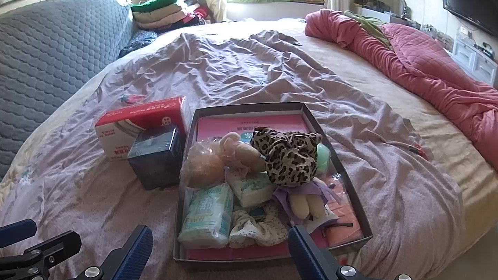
farther from camera (the patterned scrunchie vs the bagged plush) = bagged plush
true distance the small doll at (306, 202) to the green tissue pack at (207, 218) (cm) = 10.7
camera-to-shallow grey tray distance (cm) = 23.3
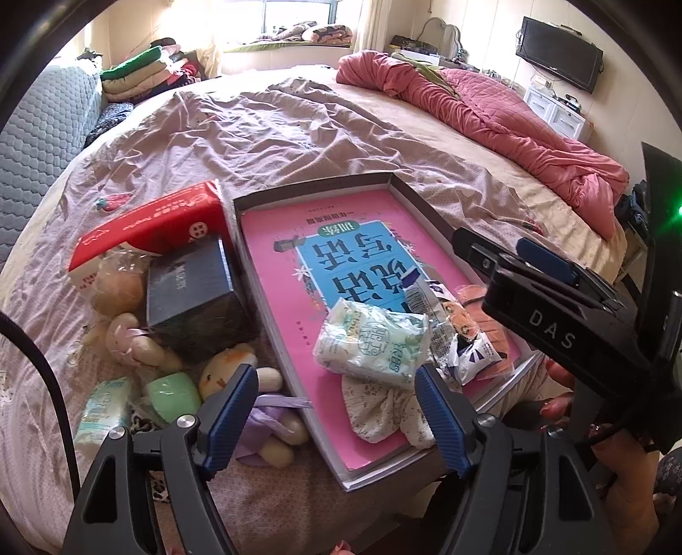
farther from camera (the pink book vs the dark box at (188, 295)) = pink book
true distance the rumpled bed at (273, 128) to the pale green tissue pack at (371, 342) (cm) = 52.1
camera-to-floral scrunchie distance (cm) = 16.2
